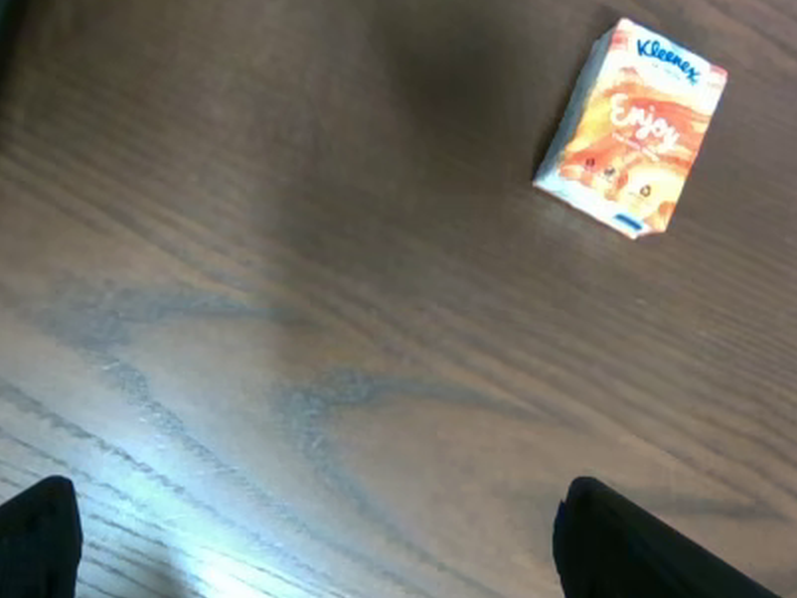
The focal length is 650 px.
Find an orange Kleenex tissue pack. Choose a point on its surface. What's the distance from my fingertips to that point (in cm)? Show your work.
Where the fingertips would meet: pixel (308, 514), depth ≈ 9.5 cm
Orange Kleenex tissue pack: pixel (621, 155), depth ≈ 24.9 cm
Ahead = object depth − fingertip depth = 24.9 − 9.5 = 15.4 cm
Right of the fingertips ≈ 12.0 cm
Down from the fingertips ≈ -8.4 cm
Straight-line distance = √(ahead² + right² + down²) = √(15.4² + 12.0² + (-8.4)²) = 21.3 cm
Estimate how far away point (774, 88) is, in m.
0.288
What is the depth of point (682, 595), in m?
0.064
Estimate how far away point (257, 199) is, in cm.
26.9
